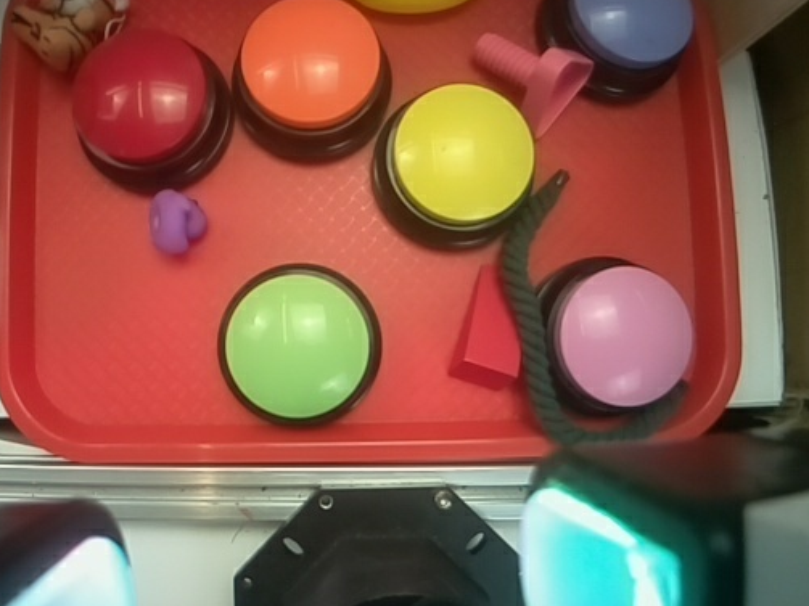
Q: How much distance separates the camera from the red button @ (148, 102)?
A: 254mm.
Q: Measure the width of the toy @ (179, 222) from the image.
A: 29mm.
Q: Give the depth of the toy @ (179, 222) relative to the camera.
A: 265mm.
